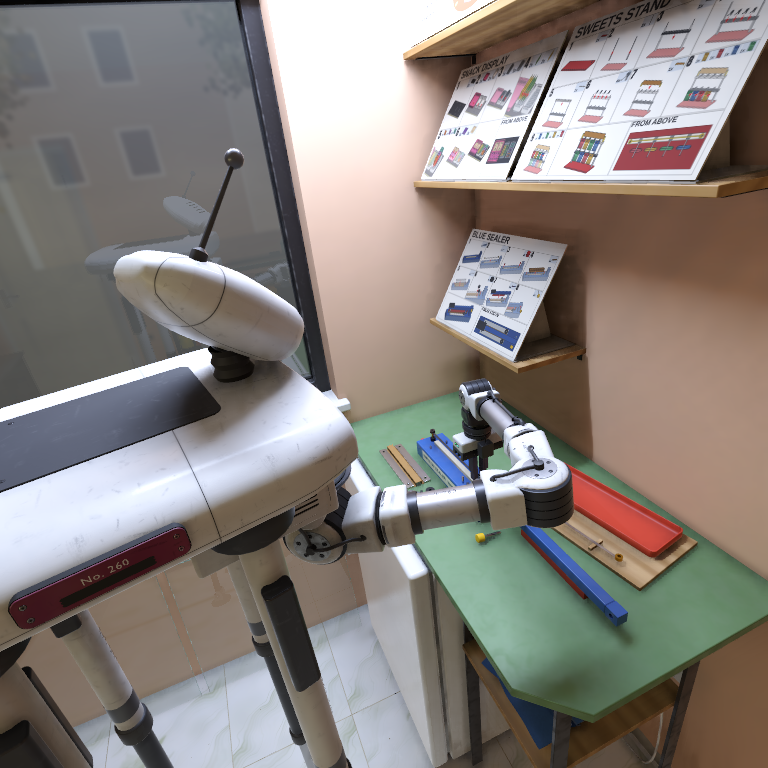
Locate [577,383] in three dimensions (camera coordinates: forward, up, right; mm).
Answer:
(1285, 1, 526)

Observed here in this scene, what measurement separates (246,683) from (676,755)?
4.596 ft

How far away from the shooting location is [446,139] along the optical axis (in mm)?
1295

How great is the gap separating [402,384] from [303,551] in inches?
38.36

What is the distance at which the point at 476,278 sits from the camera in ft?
4.564

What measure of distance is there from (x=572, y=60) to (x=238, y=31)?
2.357 metres

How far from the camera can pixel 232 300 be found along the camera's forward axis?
507mm

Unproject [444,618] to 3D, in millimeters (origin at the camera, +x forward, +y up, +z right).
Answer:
(1162, -577, 149)

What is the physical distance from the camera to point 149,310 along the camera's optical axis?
0.520 m

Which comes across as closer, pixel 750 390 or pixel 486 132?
pixel 750 390

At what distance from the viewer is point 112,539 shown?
0.396 m

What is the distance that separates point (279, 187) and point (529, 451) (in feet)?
3.456

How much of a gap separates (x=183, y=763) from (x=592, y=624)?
1472 mm

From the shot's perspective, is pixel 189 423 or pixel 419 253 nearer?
pixel 189 423

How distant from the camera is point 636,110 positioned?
2.486 ft

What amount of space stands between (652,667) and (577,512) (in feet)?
1.214

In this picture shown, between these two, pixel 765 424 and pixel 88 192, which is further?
pixel 88 192

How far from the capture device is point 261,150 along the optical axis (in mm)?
2791

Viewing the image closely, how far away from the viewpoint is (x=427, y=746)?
1.414 metres

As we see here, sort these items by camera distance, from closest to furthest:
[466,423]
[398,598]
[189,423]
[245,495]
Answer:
[245,495]
[189,423]
[466,423]
[398,598]

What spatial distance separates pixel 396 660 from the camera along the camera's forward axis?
1531 millimetres

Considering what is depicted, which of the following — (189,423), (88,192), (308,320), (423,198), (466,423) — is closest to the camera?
(189,423)

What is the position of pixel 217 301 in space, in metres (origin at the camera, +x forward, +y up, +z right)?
(0.498, 0.087, -0.176)
